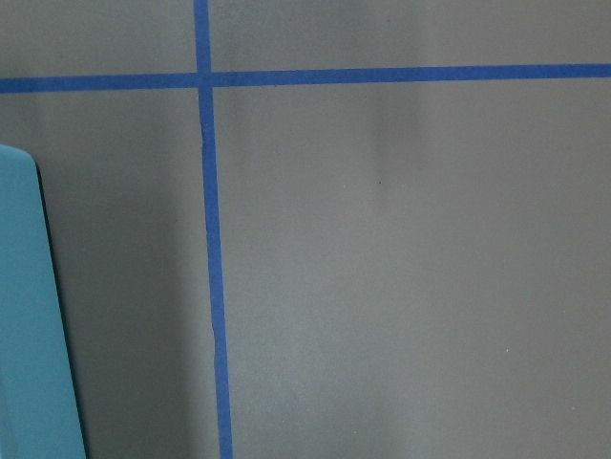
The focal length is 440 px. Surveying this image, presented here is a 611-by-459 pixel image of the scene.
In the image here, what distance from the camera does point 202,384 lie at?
0.345m

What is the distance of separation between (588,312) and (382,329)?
0.557ft

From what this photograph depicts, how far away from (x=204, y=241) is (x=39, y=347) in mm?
129

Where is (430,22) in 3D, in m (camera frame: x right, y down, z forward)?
(0.091, -0.150, 0.322)

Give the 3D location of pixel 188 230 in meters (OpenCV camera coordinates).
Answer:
(-0.088, 0.002, 0.330)

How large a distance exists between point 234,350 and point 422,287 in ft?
0.509

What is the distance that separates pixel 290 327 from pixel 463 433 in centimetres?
17.1

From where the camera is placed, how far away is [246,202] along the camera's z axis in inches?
13.00

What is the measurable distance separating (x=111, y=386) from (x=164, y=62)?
24.8 centimetres

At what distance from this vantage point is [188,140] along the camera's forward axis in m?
0.322

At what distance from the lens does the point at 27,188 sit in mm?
298

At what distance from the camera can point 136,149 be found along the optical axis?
0.321 m

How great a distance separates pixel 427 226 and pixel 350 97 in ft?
0.373

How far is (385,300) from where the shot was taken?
1.134 feet

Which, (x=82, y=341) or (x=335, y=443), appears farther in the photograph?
(x=335, y=443)

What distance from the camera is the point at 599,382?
0.365m

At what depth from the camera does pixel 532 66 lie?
12.98 inches

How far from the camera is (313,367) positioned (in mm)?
349

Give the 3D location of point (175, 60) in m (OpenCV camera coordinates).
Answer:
(-0.093, -0.119, 0.315)

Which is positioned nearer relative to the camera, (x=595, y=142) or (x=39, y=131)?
(x=39, y=131)

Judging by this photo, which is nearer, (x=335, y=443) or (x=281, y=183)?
(x=281, y=183)
